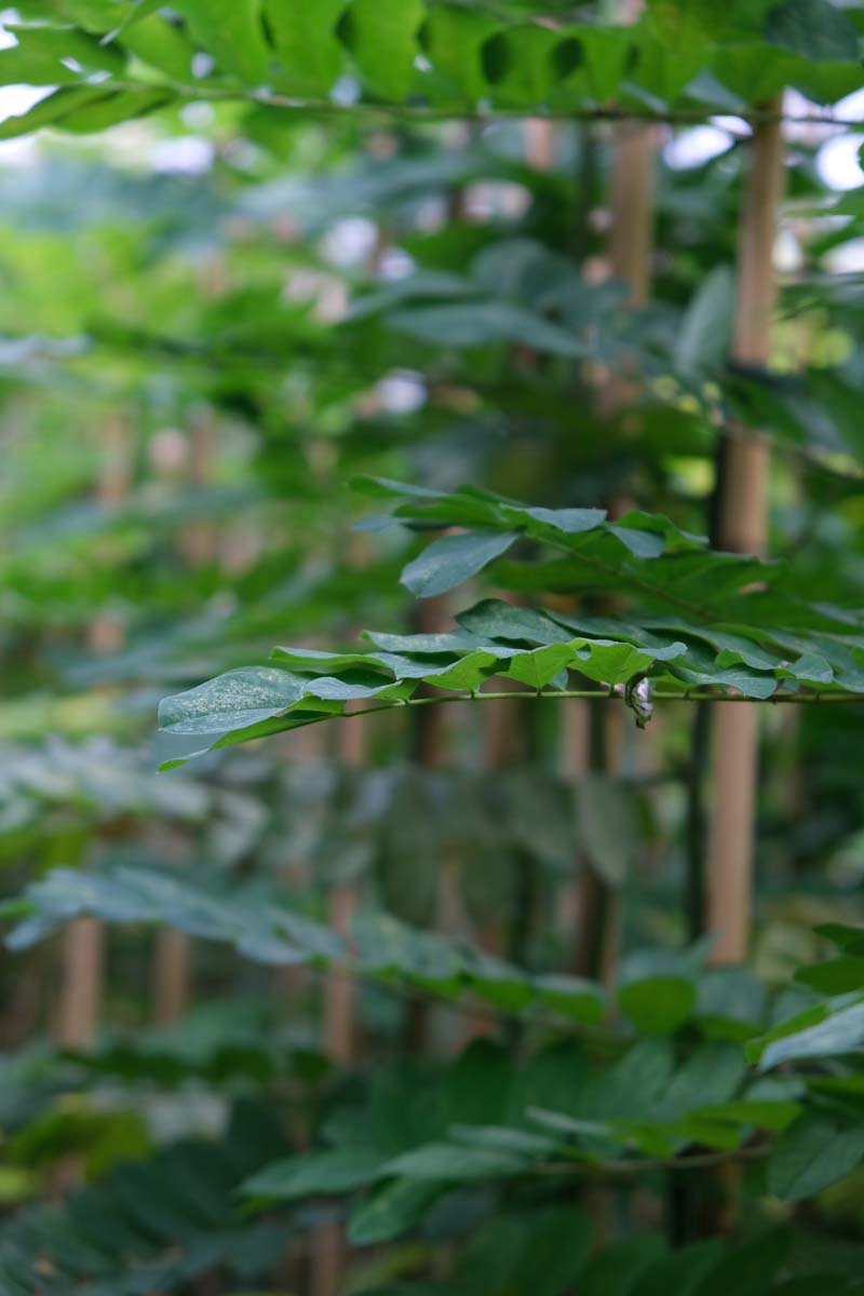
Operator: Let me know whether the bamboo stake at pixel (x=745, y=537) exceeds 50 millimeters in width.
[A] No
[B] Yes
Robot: A
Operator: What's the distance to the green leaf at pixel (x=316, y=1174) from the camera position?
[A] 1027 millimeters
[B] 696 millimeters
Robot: A
